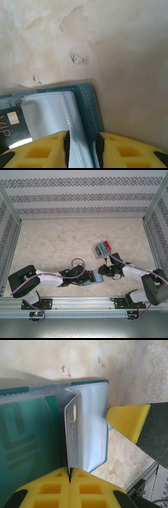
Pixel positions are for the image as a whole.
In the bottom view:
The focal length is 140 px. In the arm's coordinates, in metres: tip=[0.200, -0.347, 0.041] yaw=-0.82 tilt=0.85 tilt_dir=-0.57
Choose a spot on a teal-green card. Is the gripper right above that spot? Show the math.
Teal-green card: pixel (12, 445)
Spot straight below the gripper: (48, 463)
Error right in the picture: about -0.027 m
Error up in the picture: about 0.024 m
Picture right, in the arm's axes = (cos(yaw), sin(yaw)) = (cos(-0.82), sin(-0.82)) = (0.682, -0.731)
Picture up, in the arm's axes = (-sin(yaw), cos(yaw)) = (0.731, 0.682)
Move = error right * picture right + error up * picture up = -0.027 * (0.682, -0.731) + 0.024 * (0.731, 0.682) = (-0.001, 0.036) m
Goal = tip + move = (0.200, -0.347) + (-0.001, 0.036) = (0.199, -0.311) m
Length of the move = sqrt((-0.001)^2 + 0.036^2) = 0.036 m
Lined up (within 0.02 m)? 0.036 >= 0.02, so no
